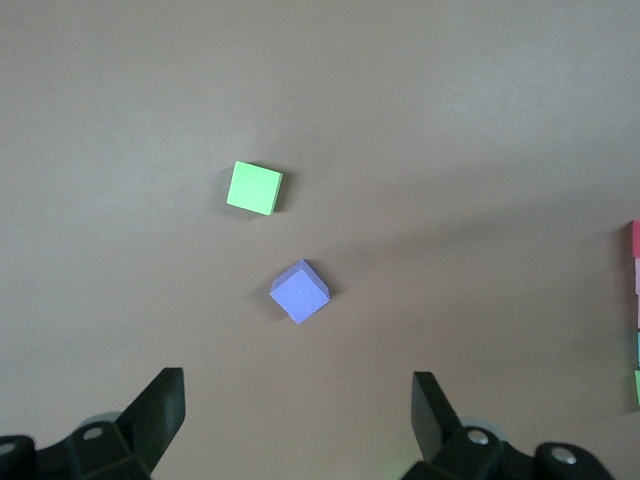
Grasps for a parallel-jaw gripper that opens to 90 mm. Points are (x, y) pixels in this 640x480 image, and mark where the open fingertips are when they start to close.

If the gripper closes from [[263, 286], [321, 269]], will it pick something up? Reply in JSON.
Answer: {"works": true}

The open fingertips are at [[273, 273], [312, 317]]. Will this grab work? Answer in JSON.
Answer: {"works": true}

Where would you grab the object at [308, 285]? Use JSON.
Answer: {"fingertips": [[284, 314], [315, 265]]}

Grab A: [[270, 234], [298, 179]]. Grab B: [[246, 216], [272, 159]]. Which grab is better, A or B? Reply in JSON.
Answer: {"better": "B", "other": "slips"}

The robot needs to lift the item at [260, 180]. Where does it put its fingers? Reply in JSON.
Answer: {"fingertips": [[228, 179], [284, 195]]}

